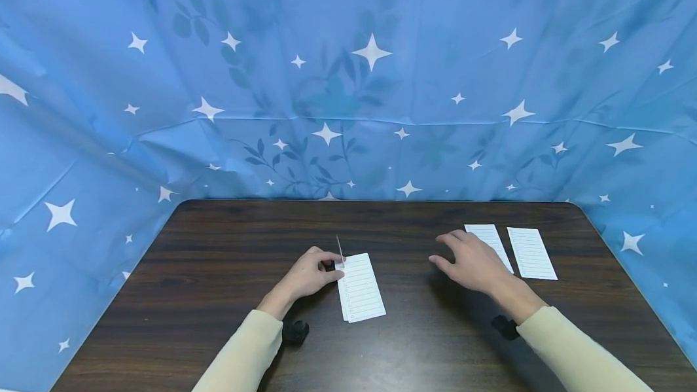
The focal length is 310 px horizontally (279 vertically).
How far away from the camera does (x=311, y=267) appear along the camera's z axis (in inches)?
21.95

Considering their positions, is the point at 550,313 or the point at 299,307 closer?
the point at 550,313

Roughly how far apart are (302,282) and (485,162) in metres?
0.47

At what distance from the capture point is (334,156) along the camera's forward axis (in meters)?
0.70

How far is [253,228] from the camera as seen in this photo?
73.7cm

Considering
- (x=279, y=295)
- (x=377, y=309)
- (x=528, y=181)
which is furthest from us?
(x=528, y=181)

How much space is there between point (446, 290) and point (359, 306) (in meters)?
0.17

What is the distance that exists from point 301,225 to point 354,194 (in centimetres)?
15.9

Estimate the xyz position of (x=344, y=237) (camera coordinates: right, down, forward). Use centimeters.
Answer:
(-0.9, 10.3, 69.3)

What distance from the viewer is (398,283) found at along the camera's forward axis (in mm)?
599

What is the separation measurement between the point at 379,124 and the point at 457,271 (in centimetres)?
33.9

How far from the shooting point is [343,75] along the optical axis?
54.2 cm

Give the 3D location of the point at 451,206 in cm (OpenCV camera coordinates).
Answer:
(25.9, 3.0, 76.0)

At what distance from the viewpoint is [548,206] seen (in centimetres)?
73.3

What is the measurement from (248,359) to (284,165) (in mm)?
452

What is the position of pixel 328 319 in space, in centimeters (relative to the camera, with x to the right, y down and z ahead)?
(-3.6, 24.6, 56.2)

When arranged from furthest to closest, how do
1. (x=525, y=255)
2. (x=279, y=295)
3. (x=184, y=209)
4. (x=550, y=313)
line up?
(x=184, y=209) → (x=525, y=255) → (x=279, y=295) → (x=550, y=313)

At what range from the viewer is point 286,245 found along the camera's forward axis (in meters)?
0.69

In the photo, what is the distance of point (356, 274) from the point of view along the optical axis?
24.10 inches

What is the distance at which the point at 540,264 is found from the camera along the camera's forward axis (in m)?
0.61

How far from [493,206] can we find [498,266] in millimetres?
319

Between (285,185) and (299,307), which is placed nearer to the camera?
(299,307)

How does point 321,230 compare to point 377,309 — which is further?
point 321,230
